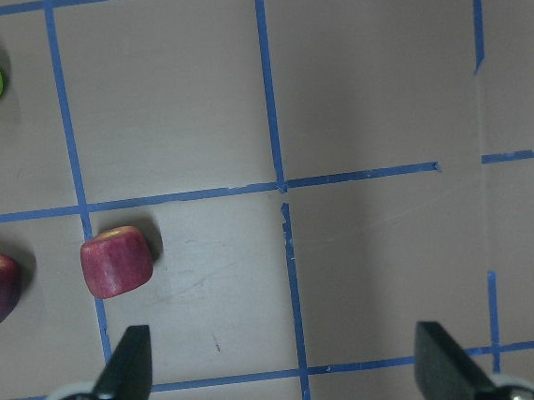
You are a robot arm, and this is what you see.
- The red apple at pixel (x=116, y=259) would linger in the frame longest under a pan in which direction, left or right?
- left
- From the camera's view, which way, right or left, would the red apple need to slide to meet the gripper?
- right
